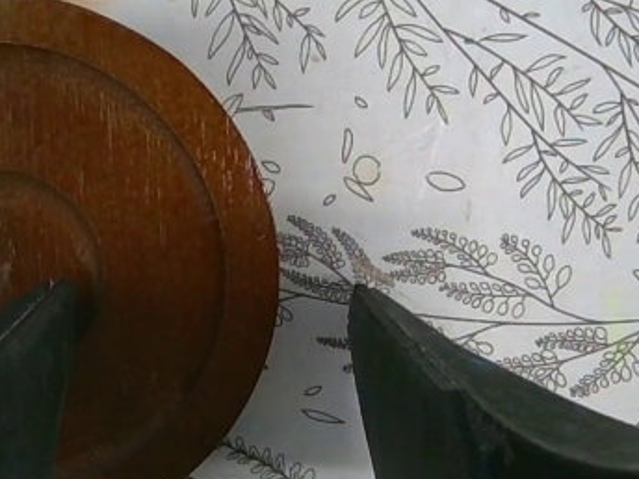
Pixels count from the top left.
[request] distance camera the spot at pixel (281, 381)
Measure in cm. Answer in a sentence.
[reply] It's roughly 15.8 cm from the lens.
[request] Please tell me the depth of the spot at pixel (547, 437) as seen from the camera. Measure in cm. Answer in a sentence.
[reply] The camera is 7.9 cm from the spot at pixel (547, 437).
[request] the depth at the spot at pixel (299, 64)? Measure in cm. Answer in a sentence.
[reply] It's roughly 14.9 cm from the lens.
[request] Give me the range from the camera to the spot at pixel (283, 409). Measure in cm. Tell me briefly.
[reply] About 15.9 cm from the camera.
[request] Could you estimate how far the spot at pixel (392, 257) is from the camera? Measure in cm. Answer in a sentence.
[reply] The spot at pixel (392, 257) sits about 15.7 cm away.
